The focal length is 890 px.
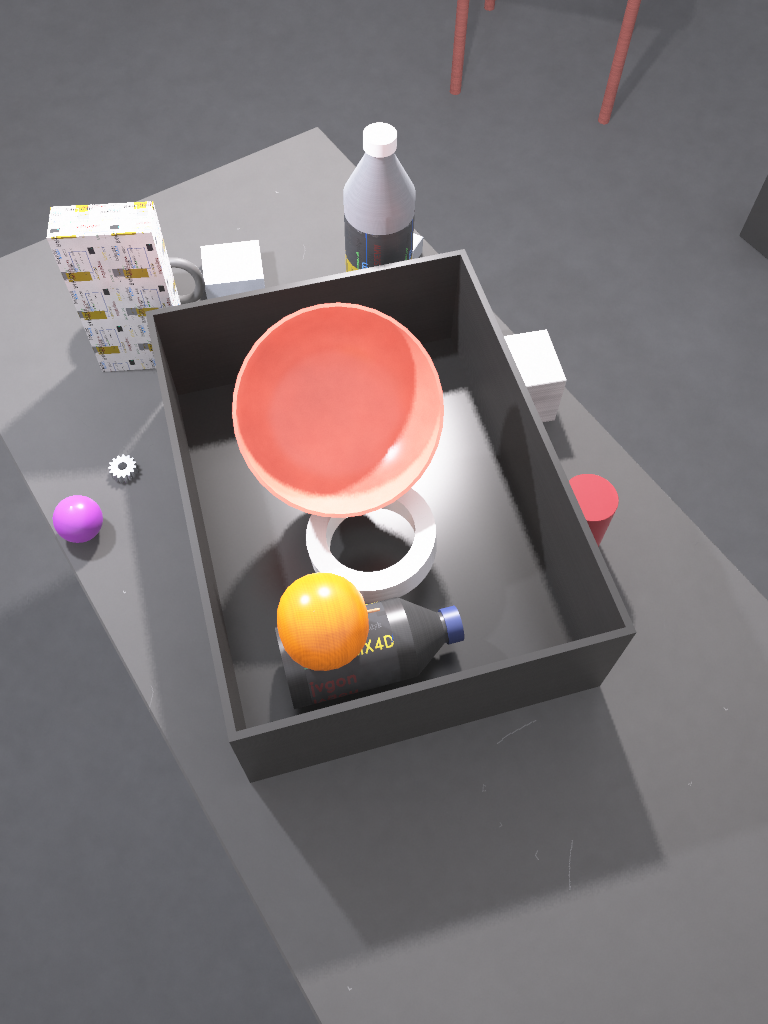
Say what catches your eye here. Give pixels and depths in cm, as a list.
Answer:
- box (114,276): 79.8 cm

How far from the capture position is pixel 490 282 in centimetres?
193.0

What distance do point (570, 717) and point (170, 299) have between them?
1.704 ft

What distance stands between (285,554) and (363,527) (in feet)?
0.249

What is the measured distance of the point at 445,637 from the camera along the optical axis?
725 mm

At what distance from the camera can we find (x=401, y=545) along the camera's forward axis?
2.660 ft

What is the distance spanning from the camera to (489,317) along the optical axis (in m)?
0.794

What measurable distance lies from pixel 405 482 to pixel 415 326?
0.759 ft

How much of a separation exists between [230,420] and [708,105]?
1.914m

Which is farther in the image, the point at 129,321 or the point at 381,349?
the point at 129,321

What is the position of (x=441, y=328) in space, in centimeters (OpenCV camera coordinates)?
(5.9, -18.9, 91.7)

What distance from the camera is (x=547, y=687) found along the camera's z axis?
0.707 metres

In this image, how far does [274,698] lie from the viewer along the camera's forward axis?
2.422 ft

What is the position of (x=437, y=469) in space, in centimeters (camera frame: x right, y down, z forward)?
(5.1, -4.1, 85.2)

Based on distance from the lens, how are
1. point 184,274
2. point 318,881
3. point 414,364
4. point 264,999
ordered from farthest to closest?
point 264,999 → point 184,274 → point 414,364 → point 318,881

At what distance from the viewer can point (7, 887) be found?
1317 mm

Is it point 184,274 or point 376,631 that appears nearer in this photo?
point 376,631

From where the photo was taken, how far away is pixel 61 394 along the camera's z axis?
895 millimetres
